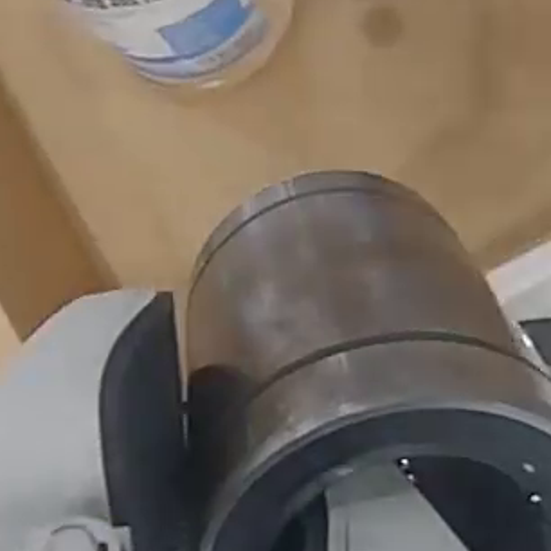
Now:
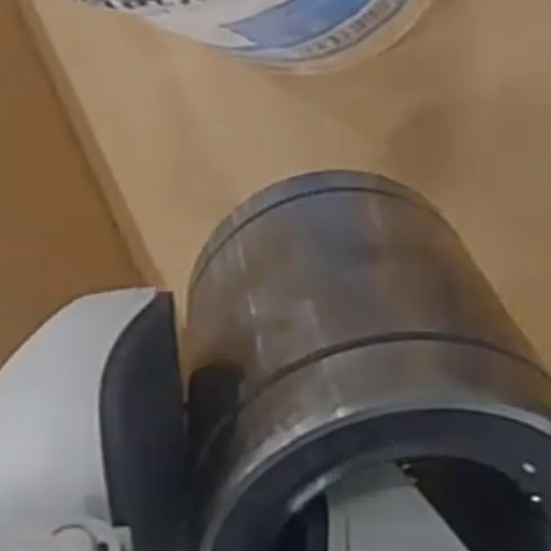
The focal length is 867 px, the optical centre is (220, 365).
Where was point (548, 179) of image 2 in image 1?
[363, 150]
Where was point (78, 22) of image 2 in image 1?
[32, 75]
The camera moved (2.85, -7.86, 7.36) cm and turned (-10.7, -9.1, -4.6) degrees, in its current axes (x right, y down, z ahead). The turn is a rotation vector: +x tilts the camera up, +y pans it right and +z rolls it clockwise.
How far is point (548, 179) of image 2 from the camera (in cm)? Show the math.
In image 1: (363, 150)
Lens distortion: small
Corrected for the turn = (363, 150) rotated by (10.7, 9.1, 4.6) degrees = (551, -27)
Shift in y = -27 - 179 = -206 px
Pixels from centre = -27 - 365 = -392 px
Depth = (focal length · move down - pixels from centre · move ahead) / shift = (867 · (-7.86) - (-392) · 7.36) / (-206) = (-6814.62 - (-2885.12)) / (-206) = -3929.5 / (-206) = 19.1 cm
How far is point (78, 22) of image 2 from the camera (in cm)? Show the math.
In image 1: (32, 75)
Lens distortion: small
Corrected for the turn = (32, 75) rotated by (10.7, 9.1, 4.6) degrees = (195, -121)
Shift in y = -121 - 22 = -143 px
Pixels from centre = -121 - 365 = -486 px
Depth = (focal length · move down - pixels from centre · move ahead) / shift = (867 · (-7.86) - (-486) · 7.36) / (-143) = (-6814.62 - (-3576.96)) / (-143) = -3237.66 / (-143) = 22.6 cm
